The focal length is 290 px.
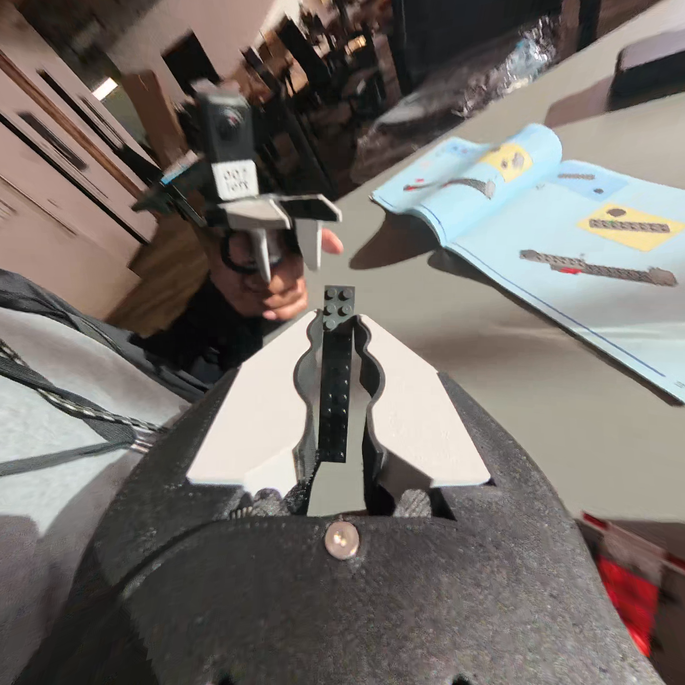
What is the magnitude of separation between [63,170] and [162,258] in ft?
6.001

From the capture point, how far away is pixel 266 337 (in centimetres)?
32.7

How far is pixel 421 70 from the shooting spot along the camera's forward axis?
40.27 inches

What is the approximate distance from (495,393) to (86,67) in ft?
24.192

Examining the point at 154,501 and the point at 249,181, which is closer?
the point at 154,501

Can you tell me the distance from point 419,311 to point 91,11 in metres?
7.296

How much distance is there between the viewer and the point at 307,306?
12.89 inches

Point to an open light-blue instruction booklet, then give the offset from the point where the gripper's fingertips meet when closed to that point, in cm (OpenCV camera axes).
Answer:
(556, 229), offset (16.9, -7.3, 7.2)

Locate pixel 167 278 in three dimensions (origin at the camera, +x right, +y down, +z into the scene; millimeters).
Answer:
(-2055, -758, 3382)

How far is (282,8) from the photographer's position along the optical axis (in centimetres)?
480.9

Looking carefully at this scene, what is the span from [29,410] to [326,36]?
4.404 metres

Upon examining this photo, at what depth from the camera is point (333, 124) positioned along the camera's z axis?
3.526m

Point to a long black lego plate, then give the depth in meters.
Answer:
[335,389], 0.150 meters

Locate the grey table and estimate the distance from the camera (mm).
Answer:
[463,352], 205 mm

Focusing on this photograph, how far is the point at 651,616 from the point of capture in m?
0.107

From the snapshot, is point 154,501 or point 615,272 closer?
point 154,501

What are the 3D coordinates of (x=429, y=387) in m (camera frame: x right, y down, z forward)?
(0.027, 0.014, 0.090)

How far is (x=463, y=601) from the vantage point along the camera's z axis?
0.144ft

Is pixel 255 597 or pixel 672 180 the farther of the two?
pixel 672 180

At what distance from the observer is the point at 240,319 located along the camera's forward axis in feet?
1.120
